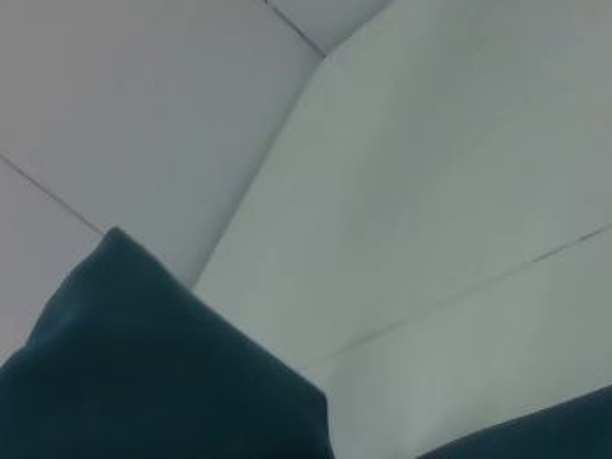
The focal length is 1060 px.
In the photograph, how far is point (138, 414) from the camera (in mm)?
464

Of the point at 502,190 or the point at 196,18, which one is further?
the point at 196,18

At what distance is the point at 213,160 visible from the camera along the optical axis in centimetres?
125.1

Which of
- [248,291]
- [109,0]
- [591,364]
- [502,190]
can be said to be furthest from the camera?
[109,0]

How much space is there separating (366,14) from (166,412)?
0.908 m

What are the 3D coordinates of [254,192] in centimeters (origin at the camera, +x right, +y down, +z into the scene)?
(-6.0, -4.3, 123.8)

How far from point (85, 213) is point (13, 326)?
0.147 metres

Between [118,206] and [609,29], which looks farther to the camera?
[118,206]

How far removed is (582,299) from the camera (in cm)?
50.8

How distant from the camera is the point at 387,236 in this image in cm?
78.6

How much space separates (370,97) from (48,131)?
1.121ft

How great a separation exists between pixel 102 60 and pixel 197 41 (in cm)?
13.1

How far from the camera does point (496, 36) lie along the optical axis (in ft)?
2.917

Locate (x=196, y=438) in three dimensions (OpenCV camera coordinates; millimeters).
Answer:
(-49, 94, 475)

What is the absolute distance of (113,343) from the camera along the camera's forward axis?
468mm

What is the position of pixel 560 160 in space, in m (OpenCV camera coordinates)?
(0.150, -0.041, 0.632)

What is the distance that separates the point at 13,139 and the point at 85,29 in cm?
16.5

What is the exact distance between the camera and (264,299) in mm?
931

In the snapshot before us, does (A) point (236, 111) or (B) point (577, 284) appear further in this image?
(A) point (236, 111)

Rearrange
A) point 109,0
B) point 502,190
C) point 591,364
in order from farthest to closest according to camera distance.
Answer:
point 109,0, point 502,190, point 591,364

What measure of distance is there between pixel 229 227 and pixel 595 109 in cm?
63.7

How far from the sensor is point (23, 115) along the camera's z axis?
1.131 meters

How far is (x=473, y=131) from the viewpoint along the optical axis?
78.5 cm
